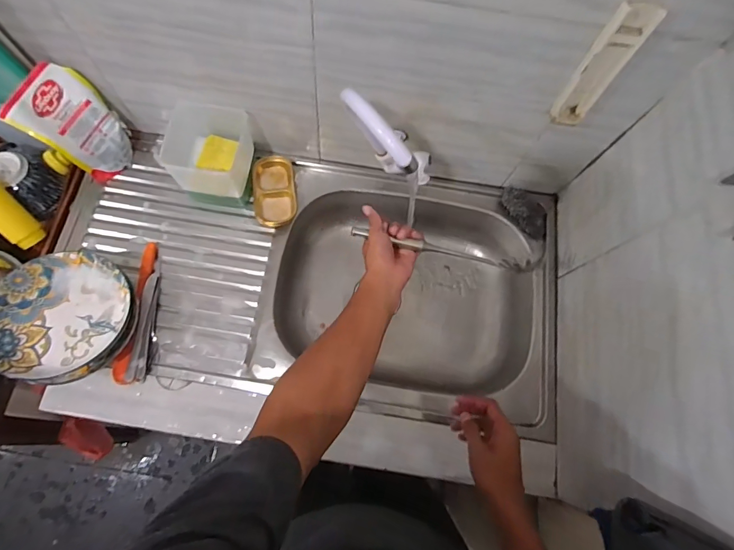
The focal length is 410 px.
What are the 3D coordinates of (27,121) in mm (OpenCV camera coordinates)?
(-609, -276, 689)

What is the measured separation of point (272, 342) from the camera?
0.77 m

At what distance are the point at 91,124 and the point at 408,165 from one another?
2.144ft

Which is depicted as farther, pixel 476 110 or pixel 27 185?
pixel 27 185

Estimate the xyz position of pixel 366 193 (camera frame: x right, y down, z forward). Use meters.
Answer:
(-0.004, -0.181, 0.894)

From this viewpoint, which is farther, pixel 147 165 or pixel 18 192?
pixel 147 165

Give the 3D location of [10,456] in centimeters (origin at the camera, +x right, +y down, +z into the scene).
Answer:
(-112.4, 57.1, 123.9)

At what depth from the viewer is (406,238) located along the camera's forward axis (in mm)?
650

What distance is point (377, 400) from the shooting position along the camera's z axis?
0.74m

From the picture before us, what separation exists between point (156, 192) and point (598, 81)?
85.8 cm

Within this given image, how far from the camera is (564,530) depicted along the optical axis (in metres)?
0.69

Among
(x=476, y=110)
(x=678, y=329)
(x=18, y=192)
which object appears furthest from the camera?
(x=18, y=192)

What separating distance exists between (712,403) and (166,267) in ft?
2.76

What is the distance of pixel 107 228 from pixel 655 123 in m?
0.98

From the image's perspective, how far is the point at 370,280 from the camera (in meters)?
0.59

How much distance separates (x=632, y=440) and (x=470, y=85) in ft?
1.80

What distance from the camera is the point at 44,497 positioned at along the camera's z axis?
1289 mm

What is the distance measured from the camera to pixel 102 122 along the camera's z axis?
2.483 feet

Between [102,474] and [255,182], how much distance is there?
1178mm

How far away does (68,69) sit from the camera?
68.9cm

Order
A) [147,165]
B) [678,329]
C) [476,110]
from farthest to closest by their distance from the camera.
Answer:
[147,165] → [476,110] → [678,329]

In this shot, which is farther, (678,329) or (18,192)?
(18,192)

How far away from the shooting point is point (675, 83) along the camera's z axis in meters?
0.58
